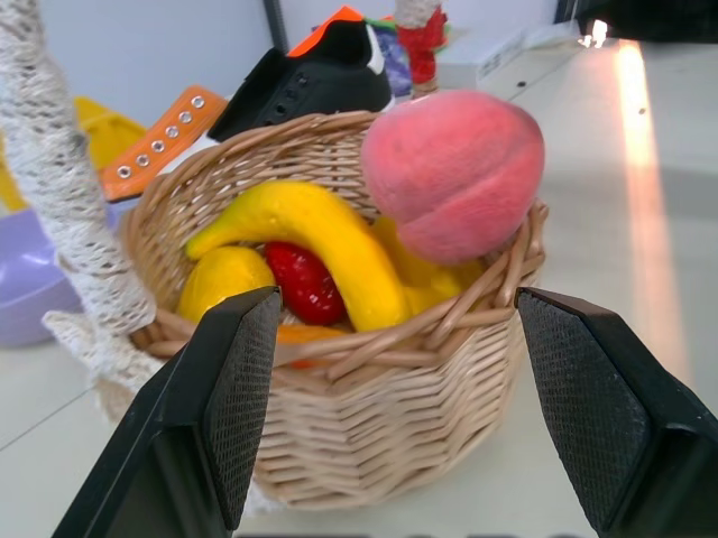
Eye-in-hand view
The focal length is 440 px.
What's the camera depth reading for the basket wall at (370, 416)? No need to be exact. Tell me briefly. Answer: Maybe 0.16 m.
What's the camera's distance to the yellow banana at (325, 240)? No need to be exact. Tell me briefly. Answer: Its depth is about 0.23 m.
The spot at pixel (286, 254) and the spot at pixel (83, 339): which one is nearer to the camera? Tell me briefly. Answer: the spot at pixel (83, 339)
